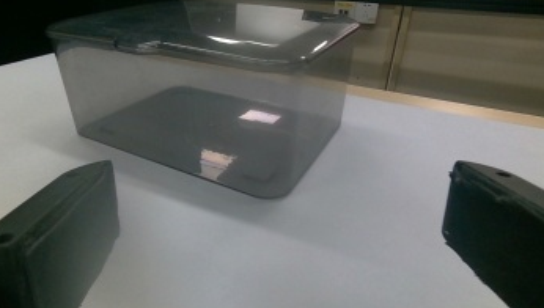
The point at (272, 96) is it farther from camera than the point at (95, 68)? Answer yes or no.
No.
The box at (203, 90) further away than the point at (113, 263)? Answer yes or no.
Yes.
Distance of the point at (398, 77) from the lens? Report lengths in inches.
Approx. 57.9 inches.
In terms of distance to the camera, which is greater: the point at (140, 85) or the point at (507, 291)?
The point at (140, 85).
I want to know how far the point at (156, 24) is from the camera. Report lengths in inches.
Approx. 10.4 inches.
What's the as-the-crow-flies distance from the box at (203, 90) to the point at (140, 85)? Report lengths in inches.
Approx. 2.3 inches.
